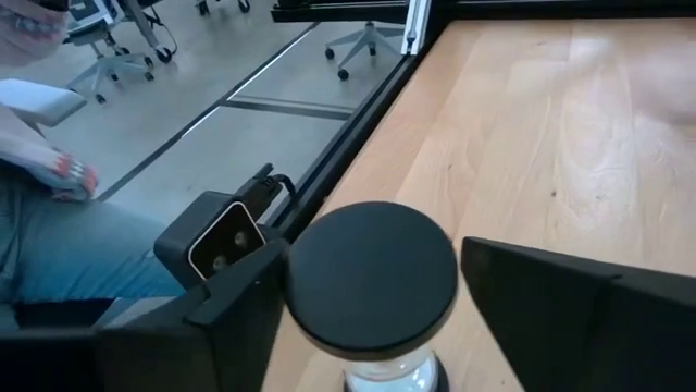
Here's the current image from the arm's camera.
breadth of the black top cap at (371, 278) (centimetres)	4.3
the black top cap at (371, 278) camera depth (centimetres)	8.8
